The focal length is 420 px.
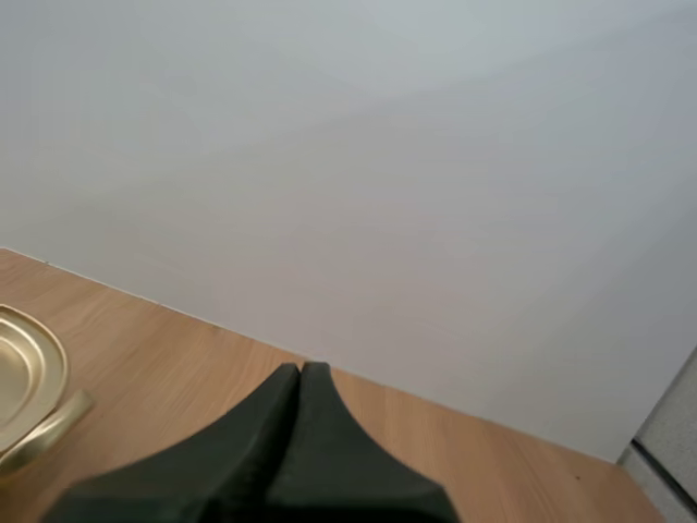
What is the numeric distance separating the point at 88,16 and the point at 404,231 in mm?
374

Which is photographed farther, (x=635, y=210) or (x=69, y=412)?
(x=635, y=210)

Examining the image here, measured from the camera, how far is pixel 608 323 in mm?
485

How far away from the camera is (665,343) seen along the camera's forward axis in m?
0.49

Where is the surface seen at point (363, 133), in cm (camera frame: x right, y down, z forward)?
(1.2, -13.4, 42.7)

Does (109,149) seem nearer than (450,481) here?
No

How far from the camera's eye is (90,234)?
0.47m

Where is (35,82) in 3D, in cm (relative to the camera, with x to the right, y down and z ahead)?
(-32.0, -18.6, 42.4)

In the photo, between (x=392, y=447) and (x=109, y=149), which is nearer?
(x=392, y=447)

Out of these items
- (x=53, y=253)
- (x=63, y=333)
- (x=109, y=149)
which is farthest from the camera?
(x=53, y=253)

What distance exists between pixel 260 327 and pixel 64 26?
1.189 ft

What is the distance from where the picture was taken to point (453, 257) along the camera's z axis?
466mm

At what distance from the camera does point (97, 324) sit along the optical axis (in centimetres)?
41.8

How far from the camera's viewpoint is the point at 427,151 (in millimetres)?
431

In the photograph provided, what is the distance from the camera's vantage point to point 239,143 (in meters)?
0.43

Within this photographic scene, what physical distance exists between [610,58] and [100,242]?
566 mm

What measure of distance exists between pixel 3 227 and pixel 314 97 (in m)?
0.39

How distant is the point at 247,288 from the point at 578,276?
1.227 feet

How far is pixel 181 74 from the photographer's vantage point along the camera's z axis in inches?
16.36

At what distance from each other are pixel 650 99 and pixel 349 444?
1.604 ft

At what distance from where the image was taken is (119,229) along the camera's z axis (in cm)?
47.1

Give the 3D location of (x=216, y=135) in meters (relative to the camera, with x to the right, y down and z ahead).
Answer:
(-0.139, -0.134, 0.434)

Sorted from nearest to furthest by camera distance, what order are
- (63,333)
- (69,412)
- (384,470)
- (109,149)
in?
(384,470), (69,412), (63,333), (109,149)
